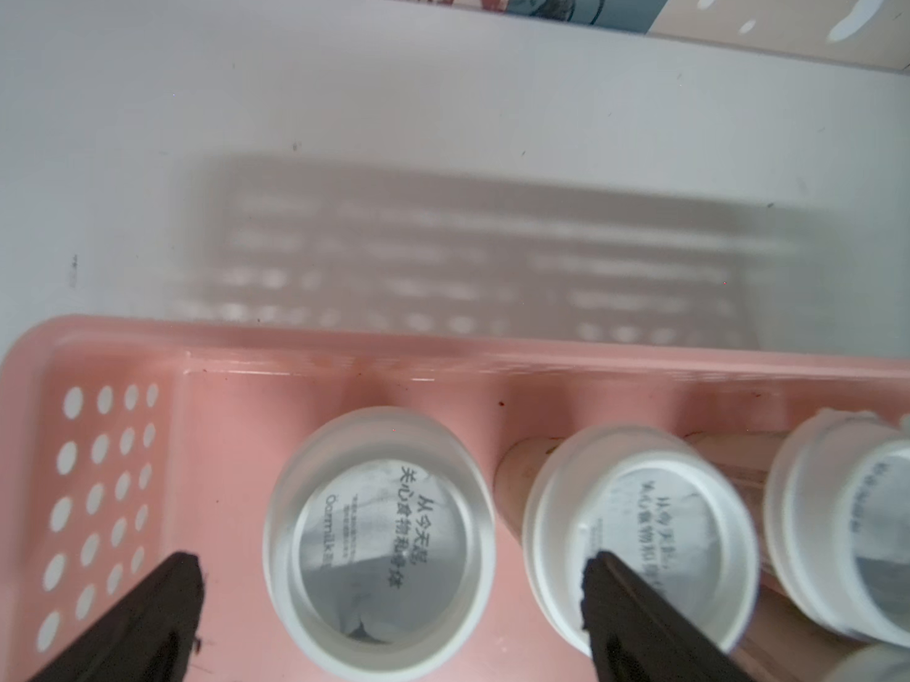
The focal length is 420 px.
- Which of the gripper's sides, left or right, faces the small cup near column 867, row 506 from the wrist camera's view?
- right
- To approach the small cup near column 867, row 506, should a gripper at the image's centre head left or right in the picture?
- right
- Would moving the gripper left in the camera's view bring it closer to the Chobani cup near column 620, row 491?
- no
